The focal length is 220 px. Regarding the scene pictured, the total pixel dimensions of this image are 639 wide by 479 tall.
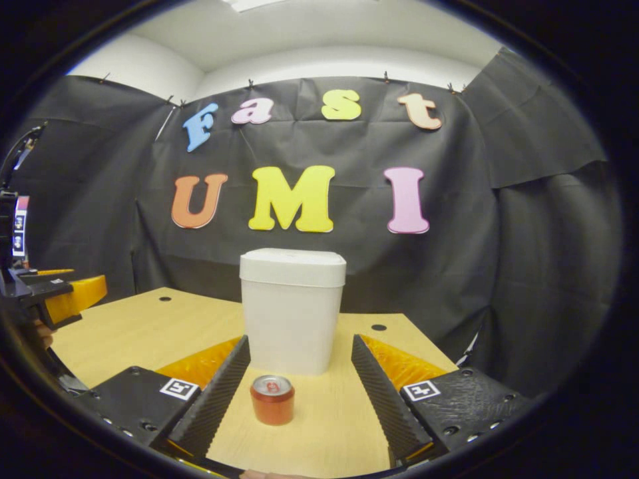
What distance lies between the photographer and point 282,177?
835mm

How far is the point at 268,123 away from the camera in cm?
87.4

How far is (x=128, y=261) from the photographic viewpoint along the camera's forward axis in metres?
0.787

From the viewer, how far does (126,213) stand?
76.2cm

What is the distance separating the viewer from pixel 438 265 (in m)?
0.740

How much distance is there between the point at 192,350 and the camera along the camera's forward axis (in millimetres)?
389

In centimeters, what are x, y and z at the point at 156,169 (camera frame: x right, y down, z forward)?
(-87.3, -44.4, 85.6)

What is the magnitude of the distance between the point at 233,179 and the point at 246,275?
67.9 cm

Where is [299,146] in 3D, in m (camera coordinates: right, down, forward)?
(-0.081, -0.456, 0.847)

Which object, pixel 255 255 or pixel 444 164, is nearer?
pixel 255 255

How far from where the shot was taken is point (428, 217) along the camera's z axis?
2.424ft

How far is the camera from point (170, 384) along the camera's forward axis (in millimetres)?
53

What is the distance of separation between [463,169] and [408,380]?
0.944 meters

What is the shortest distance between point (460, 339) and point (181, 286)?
1332mm

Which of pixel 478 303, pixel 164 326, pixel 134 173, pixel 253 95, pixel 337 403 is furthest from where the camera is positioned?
pixel 253 95

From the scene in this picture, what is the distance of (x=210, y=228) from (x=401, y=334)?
0.877 m

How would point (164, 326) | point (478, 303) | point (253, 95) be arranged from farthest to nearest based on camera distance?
point (253, 95) → point (478, 303) → point (164, 326)

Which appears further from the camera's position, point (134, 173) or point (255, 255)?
point (134, 173)

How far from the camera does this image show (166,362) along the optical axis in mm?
302

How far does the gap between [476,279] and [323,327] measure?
735mm

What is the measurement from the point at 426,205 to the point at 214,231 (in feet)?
2.855

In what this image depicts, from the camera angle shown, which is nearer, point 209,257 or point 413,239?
point 413,239

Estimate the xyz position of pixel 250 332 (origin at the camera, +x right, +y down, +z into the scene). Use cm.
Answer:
(-13.1, 20.5, 36.3)
